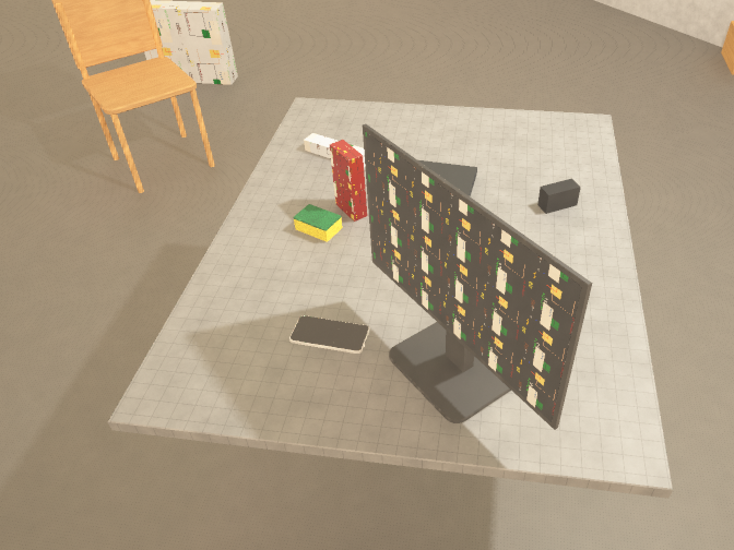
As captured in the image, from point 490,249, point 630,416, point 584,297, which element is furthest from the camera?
point 630,416

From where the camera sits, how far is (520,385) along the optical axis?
1.06m

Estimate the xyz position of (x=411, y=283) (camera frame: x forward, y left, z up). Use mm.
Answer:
(1241, -85, -15)

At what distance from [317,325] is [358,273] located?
0.608 feet

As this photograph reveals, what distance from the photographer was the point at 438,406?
1183 millimetres

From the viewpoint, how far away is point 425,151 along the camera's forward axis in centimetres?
184.6

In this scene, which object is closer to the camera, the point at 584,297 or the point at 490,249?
the point at 584,297

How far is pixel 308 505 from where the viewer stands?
201.2cm

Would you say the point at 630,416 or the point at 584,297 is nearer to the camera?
the point at 584,297

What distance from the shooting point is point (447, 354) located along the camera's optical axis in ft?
4.14

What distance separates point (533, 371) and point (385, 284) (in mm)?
511

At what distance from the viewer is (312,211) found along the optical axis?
1.60 meters

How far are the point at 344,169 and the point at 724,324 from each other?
1748 millimetres

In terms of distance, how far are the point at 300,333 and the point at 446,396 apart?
0.33 meters

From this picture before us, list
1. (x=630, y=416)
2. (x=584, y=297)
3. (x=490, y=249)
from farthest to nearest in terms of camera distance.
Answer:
(x=630, y=416) → (x=490, y=249) → (x=584, y=297)

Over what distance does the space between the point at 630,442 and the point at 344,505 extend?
3.663 feet

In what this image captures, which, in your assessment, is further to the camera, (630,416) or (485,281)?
(630,416)

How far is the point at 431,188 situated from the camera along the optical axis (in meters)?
1.03

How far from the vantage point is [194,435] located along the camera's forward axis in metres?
1.20

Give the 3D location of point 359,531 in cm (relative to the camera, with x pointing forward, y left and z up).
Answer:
(193.7, 2.0, -76.3)

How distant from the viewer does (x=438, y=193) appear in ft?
3.35

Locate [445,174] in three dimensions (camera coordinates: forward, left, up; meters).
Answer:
(1.714, -0.207, 0.268)

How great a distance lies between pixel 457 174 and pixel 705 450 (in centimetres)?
124.5
